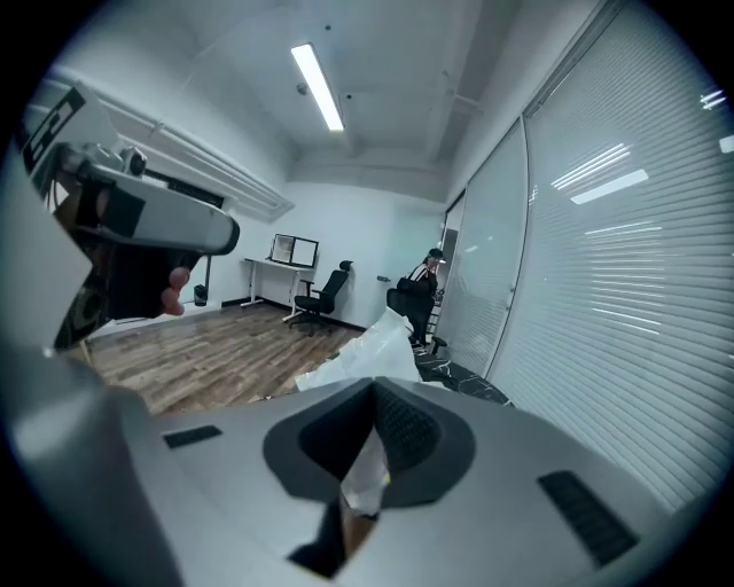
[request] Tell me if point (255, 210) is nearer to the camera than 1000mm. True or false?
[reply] False.
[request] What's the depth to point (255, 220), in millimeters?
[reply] 2744mm.
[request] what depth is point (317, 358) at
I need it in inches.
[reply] 76.3in.
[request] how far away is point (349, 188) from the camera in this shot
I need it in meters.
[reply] 2.868m.
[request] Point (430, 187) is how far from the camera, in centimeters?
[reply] 266.1cm.
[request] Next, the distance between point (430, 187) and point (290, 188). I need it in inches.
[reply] 108.0in.
